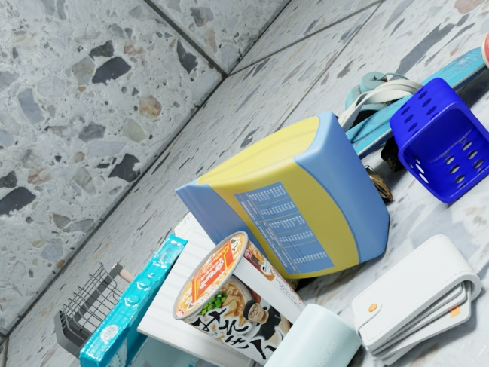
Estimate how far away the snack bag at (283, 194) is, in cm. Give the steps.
Opposite edges: (211, 240), (360, 157)
Real size ≈ 19.7 cm
Size in pixels = √((360 − 211)² + (240 − 157)²) = 171 px
Focal length ≈ 690 px
Depth = focal length × real size / size in pixels = 690 × 19.7 / 171 = 79.5 cm
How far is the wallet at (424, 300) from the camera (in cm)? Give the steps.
Opposite edges: (362, 345), (469, 264)
Real size ≈ 12.0 cm
Size in pixels = √((469 − 362)² + (345 − 264)²) = 134 px
Depth = focal length × real size / size in pixels = 690 × 12.0 / 134 = 61.8 cm
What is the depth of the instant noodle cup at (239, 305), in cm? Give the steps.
Opposite edges: (195, 269), (287, 333)
Real size ≈ 12.9 cm
Size in pixels = √((287 − 195)² + (333 − 269)²) = 112 px
Depth = focal length × real size / size in pixels = 690 × 12.9 / 112 = 79.5 cm
